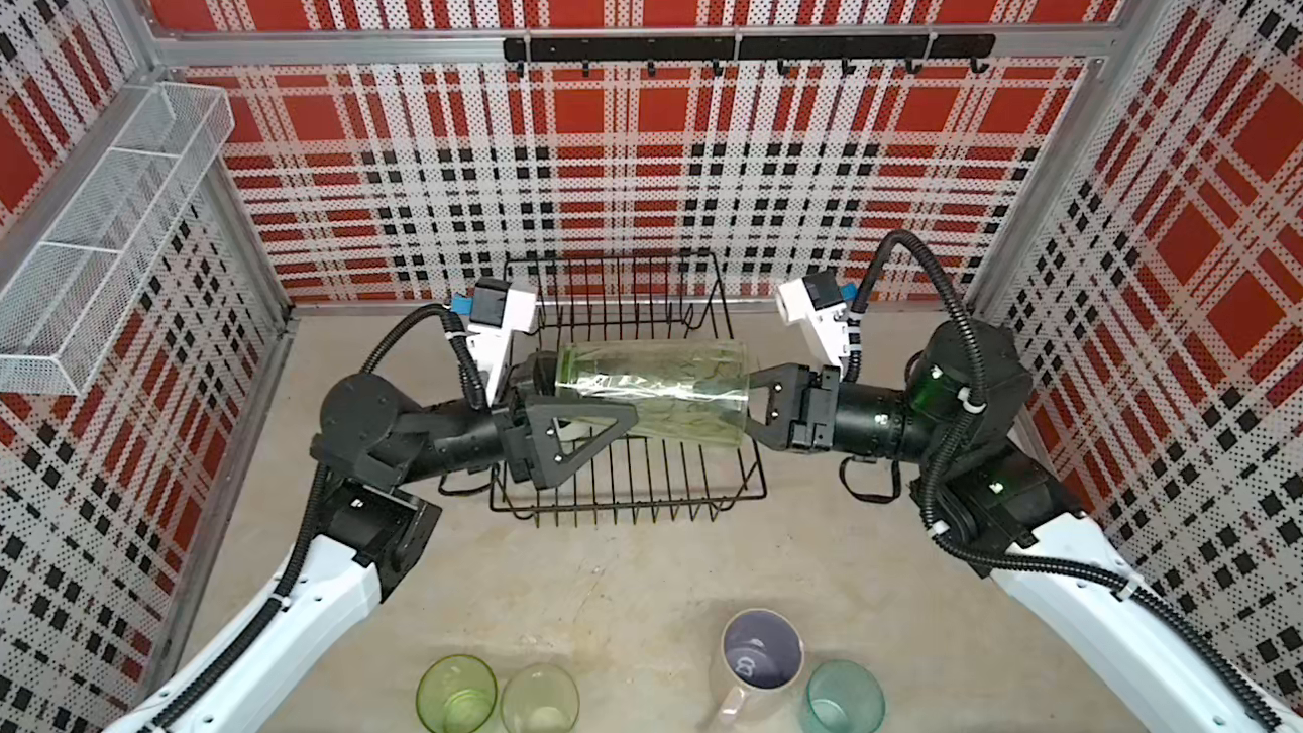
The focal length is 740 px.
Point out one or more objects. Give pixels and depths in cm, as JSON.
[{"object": "pale green glass cup", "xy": [540, 692], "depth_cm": 73.9}, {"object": "green glass cup", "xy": [457, 696], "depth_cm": 83.1}]
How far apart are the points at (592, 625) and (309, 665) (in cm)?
45.2
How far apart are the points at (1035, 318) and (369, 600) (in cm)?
105.8
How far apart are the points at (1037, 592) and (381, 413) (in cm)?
45.5
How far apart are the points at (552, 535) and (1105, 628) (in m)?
0.630
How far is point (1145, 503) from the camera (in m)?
0.909
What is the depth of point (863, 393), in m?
0.575
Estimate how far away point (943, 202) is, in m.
1.132
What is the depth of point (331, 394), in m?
0.512
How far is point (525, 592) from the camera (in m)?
0.920
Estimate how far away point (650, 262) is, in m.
1.152
